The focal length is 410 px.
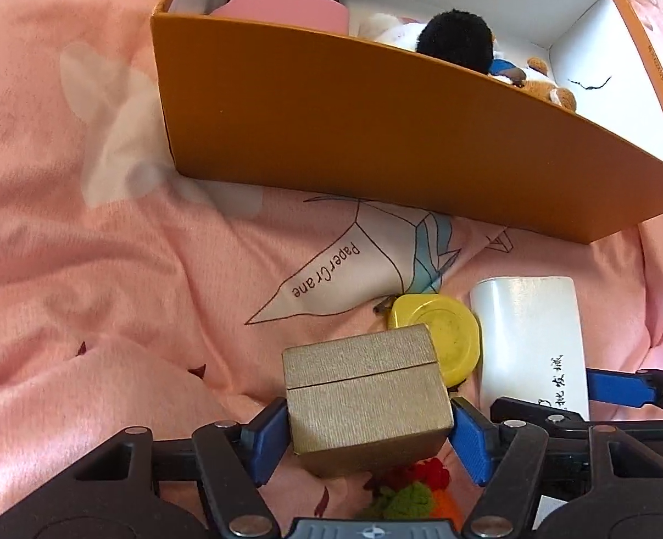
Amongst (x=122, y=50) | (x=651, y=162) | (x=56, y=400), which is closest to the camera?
(x=56, y=400)

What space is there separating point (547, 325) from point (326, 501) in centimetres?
13.5

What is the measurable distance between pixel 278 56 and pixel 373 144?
6.1 centimetres

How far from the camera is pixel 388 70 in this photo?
12.6cm

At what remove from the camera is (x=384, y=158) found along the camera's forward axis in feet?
0.58

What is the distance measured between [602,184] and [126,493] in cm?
22.7

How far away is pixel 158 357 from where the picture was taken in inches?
5.46

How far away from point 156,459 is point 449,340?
0.491 ft

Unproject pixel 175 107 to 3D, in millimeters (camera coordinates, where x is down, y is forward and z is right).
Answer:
(-64, 145, -62)

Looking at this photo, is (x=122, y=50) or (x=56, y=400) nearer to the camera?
(x=56, y=400)

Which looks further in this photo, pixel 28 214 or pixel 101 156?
pixel 101 156

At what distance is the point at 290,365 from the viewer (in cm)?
13.0

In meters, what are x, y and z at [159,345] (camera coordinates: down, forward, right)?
(0.028, 0.148, -0.067)

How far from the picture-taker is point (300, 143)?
17.0cm

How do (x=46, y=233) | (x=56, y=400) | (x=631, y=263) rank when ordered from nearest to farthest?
(x=56, y=400) → (x=46, y=233) → (x=631, y=263)

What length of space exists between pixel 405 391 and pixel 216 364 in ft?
0.29

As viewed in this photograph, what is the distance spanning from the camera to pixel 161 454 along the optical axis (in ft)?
0.27

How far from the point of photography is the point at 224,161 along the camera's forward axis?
7.22 inches

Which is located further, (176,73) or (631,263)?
(631,263)

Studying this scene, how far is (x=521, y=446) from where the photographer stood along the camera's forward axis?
79 mm

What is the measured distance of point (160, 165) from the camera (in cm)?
18.1

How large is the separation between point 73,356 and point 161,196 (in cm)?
8.8

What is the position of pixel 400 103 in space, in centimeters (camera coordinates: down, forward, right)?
(-6.2, 14.2, 2.4)
